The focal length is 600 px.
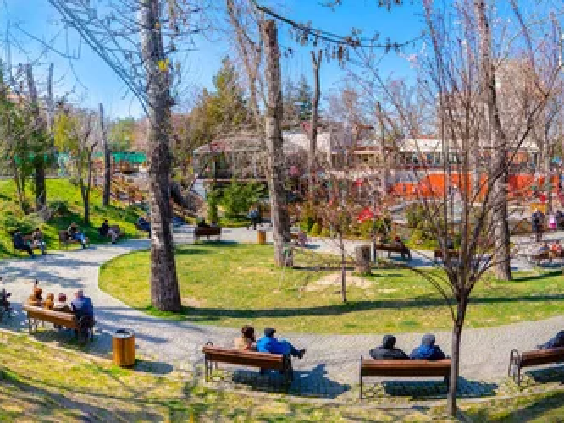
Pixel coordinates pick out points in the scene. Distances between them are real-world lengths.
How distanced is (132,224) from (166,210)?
50.6 ft

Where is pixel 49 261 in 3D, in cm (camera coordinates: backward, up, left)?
(-1851, -146, 667)

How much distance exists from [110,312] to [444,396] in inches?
291

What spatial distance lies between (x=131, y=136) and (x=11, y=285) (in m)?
48.5

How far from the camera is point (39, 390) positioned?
24.1ft

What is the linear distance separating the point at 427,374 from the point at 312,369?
196cm

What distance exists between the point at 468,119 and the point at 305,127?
2422 centimetres

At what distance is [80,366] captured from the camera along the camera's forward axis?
9.24 metres

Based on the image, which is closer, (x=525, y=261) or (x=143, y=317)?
(x=143, y=317)

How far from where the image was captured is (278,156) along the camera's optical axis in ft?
56.0

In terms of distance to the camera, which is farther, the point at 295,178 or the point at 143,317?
the point at 295,178

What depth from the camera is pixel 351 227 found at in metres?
21.6

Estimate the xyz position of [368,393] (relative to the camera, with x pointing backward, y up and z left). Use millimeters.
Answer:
(-8210, -2525, -1203)

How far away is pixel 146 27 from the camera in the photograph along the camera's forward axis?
212 inches

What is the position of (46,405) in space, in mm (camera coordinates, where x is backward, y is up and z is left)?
(-6597, -2014, 2411)

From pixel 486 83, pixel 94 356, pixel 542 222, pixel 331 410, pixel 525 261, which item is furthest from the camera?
pixel 542 222

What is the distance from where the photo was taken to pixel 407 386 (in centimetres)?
837

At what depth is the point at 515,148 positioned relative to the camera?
628cm

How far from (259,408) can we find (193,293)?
275 inches

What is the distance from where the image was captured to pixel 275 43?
56.2 feet

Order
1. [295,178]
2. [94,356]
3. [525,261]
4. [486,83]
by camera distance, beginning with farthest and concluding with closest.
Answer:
[295,178], [525,261], [94,356], [486,83]

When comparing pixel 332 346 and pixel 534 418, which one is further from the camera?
pixel 332 346

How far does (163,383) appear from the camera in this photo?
28.8 feet
